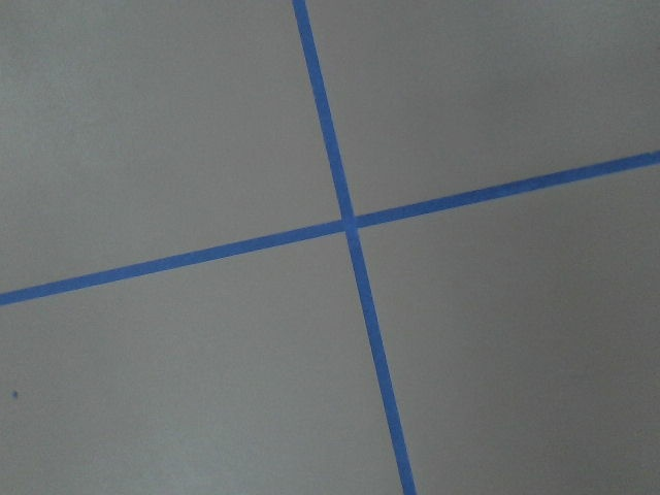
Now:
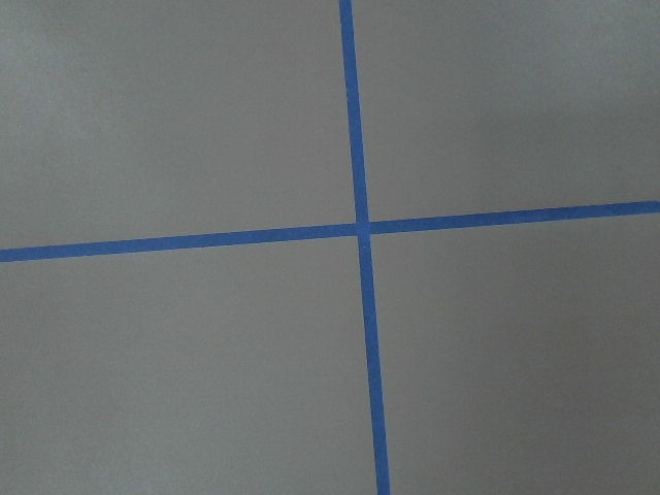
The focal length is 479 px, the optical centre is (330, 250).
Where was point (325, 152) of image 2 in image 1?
[301, 152]
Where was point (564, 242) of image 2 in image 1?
[556, 209]
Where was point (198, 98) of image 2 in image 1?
[167, 116]
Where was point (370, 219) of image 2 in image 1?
[355, 213]
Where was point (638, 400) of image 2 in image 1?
[648, 357]
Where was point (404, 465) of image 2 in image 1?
[420, 447]
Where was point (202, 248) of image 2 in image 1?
[195, 265]
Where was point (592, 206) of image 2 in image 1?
[581, 168]
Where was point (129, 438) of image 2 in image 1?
[157, 452]
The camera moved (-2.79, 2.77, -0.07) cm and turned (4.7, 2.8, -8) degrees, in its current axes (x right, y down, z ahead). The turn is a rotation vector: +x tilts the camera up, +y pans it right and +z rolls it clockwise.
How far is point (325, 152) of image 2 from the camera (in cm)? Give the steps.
Match in image 1: (301, 152)
Lens distortion: small
Corrected for the turn = (301, 152) rotated by (-4.7, -2.8, 8) degrees = (289, 187)
Parallax in x = 289 - 325 = -36 px
Pixels from centre = 289 - 330 = -41 px
Depth = (focal length × move right - pixels from centre × move ahead) / parallax = (479 × (-2.79) - (-41) × (-0.07)) / (-36) = (-1336.41 - 2.87) / (-36) = -1339.28 / (-36) = 37.2 cm
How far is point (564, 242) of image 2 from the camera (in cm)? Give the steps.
Match in image 1: (556, 209)
Lens distortion: small
Corrected for the turn = (556, 209) rotated by (-4.7, -2.8, 8) degrees = (529, 278)
Parallax in y = 278 - 242 = 36 px
Pixels from centre = 278 - 250 = 28 px
Depth = (focal length × move down - pixels from centre × move ahead) / parallax = (479 × 2.77 - 28 × (-0.07)) / 36 = (1326.83 - (-1.96)) / 36 = 1328.79 / 36 = 36.9 cm
